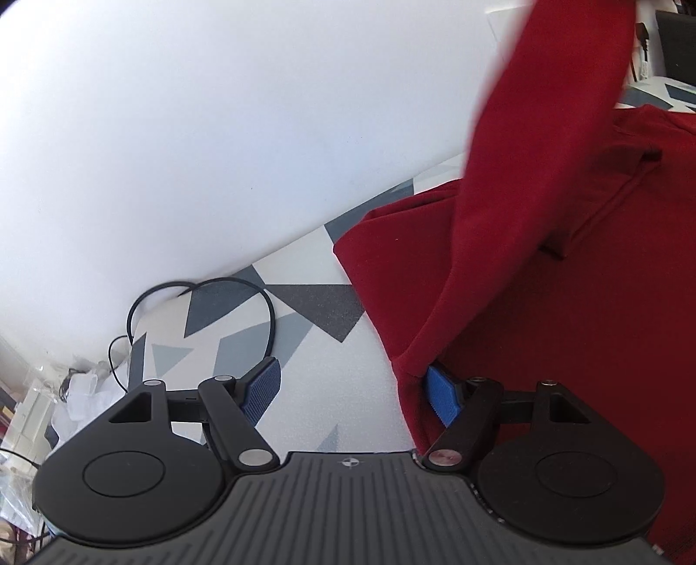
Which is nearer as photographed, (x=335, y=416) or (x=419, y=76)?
(x=335, y=416)

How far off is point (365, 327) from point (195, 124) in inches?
10.26

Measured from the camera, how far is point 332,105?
292 millimetres

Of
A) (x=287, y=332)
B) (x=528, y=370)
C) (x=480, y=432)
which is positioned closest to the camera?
(x=480, y=432)

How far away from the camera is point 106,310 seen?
355mm

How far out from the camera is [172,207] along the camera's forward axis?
0.313m

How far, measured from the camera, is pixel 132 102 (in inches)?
9.45

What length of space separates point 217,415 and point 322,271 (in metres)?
0.213

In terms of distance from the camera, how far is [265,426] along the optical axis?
18.7 centimetres

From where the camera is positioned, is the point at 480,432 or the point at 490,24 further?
the point at 490,24

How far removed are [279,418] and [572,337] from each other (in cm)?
17.9

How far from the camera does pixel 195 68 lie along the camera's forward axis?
241 mm

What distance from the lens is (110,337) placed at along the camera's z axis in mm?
376

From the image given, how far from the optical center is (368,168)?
33.3cm

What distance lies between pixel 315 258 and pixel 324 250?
0.013 meters

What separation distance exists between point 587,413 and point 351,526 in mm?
71

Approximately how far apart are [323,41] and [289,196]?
0.563 feet

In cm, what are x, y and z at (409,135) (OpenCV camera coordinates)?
(6.4, -16.3, 32.1)

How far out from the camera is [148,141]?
26.8 centimetres

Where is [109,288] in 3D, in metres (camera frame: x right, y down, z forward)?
(-0.314, 0.002, 0.341)

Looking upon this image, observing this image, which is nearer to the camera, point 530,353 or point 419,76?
point 530,353

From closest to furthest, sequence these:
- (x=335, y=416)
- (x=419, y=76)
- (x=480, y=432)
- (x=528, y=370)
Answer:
(x=480, y=432)
(x=528, y=370)
(x=335, y=416)
(x=419, y=76)

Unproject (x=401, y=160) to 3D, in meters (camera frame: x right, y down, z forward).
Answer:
(0.056, -0.138, 0.335)
